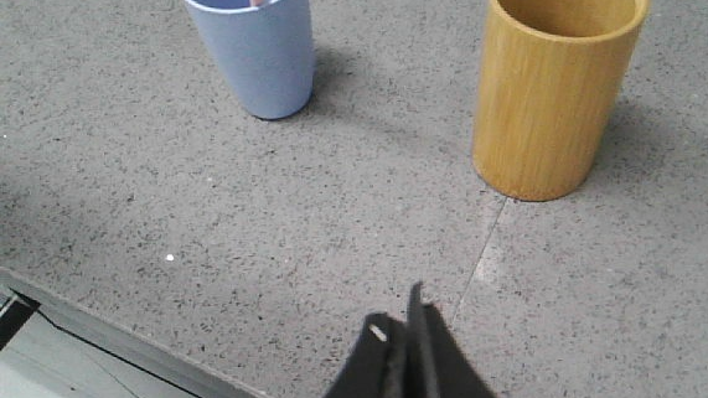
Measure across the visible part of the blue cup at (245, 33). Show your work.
Actual size ≈ 7.1 cm
Edges: (210, 51), (308, 2)
Size in the image = √((308 − 210)² + (51 − 2)²) = 110 px
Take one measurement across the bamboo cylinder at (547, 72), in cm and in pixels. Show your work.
Actual size ≈ 7.8 cm
Edges: (482, 49), (615, 97)
Size in the image = √((615 − 482)² + (97 − 49)²) = 141 px
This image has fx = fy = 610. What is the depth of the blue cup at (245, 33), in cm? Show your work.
Distance = focal length × actual size ÷ size in the image = 610 × 7.1 ÷ 110 = 39.4 cm
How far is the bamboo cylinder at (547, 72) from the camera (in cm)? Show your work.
Distance = focal length × actual size ÷ size in the image = 610 × 7.8 ÷ 141 = 33.7 cm
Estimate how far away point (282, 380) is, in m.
0.334
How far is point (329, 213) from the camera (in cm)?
39.9
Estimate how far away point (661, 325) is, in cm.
34.3
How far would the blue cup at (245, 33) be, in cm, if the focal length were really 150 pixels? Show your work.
Distance = focal length × actual size ÷ size in the image = 150 × 7.1 ÷ 110 = 9.7 cm
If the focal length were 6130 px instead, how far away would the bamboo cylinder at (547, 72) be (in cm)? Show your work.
Distance = focal length × actual size ÷ size in the image = 6130 × 7.8 ÷ 141 = 339.1 cm
